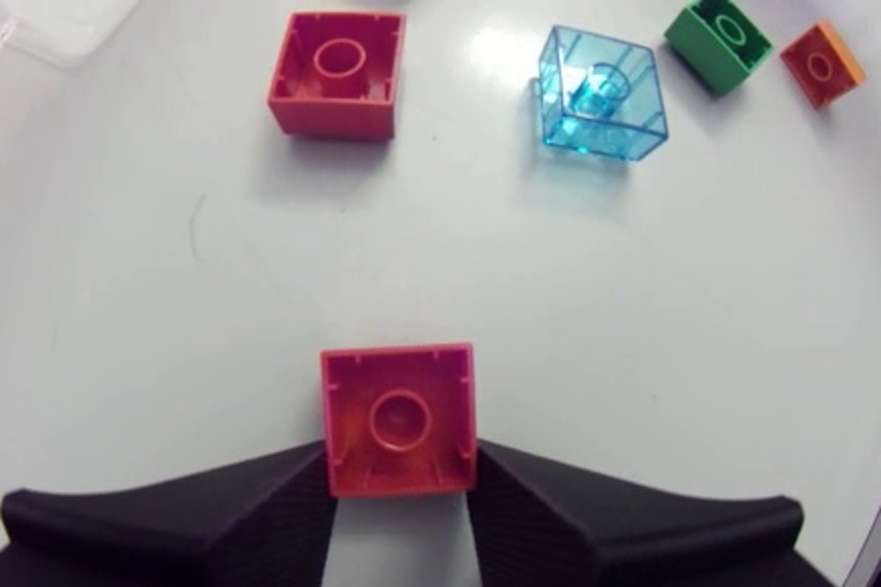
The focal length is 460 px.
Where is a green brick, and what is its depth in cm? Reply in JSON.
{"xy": [719, 41], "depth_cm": 10.0}
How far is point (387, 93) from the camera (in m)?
0.106
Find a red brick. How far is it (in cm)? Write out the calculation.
Location: (401, 413)
Opposite edges: (396, 348), (403, 495)
Span in pixels = √((403 - 396)² + (495 - 348)²) = 147 px
Real span ≈ 3.2 cm
Distance from the camera = focal length · real span / span in pixels = 460 · 3.2 / 147 = 10.0 cm
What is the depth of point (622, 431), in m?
0.116
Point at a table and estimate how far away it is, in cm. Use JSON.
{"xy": [19, 302], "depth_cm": 11.9}
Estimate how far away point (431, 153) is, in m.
0.121
